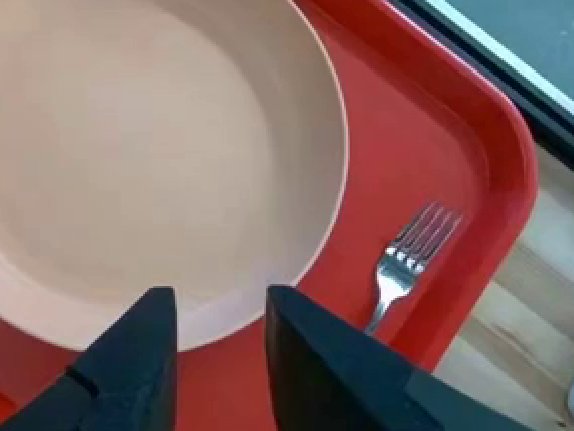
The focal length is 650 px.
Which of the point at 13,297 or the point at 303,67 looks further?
the point at 303,67

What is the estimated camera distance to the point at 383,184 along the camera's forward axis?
0.437 meters

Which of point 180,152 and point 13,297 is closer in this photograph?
point 13,297

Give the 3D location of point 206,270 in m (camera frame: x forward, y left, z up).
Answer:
(0.383, 0.048, -0.032)

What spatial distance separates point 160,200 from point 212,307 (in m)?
0.071

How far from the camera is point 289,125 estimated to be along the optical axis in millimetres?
410

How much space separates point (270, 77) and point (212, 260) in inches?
4.74

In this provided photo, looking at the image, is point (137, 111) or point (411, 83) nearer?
point (137, 111)

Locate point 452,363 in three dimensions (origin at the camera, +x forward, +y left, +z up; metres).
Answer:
(0.429, -0.099, -0.091)

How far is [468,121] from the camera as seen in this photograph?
0.459 metres

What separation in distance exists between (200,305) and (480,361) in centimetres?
18.3

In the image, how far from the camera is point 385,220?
0.433 m

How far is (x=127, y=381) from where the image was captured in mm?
69

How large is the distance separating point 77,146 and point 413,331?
0.231 meters

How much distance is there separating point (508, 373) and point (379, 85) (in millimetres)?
199

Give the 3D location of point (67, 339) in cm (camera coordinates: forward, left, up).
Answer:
(32.9, 11.4, -6.5)

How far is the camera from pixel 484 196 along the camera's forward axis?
45.5 centimetres

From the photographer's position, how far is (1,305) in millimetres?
323

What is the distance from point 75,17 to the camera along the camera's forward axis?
38.8 cm

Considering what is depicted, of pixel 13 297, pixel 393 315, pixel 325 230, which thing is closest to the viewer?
pixel 13 297

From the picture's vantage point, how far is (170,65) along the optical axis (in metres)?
0.402

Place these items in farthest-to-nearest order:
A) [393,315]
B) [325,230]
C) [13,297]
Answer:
[393,315]
[325,230]
[13,297]

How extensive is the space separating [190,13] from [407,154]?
0.549 feet
